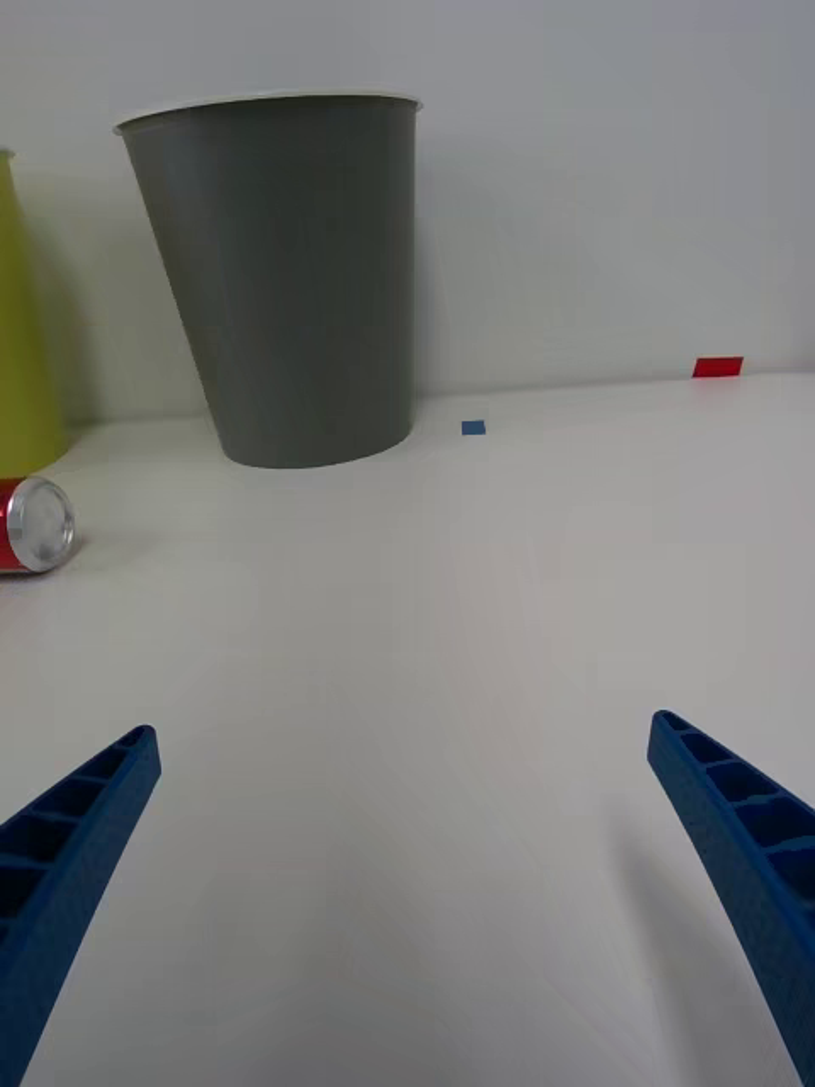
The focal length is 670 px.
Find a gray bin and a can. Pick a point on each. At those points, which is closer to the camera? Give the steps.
Gray bin: pixel (287, 259), depth ≈ 41.5 cm
Can: pixel (34, 527), depth ≈ 35.5 cm
Depths: 35.5 < 41.5
Answer: can
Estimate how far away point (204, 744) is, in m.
0.237
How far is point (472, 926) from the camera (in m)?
0.170
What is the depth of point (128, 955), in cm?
17.0
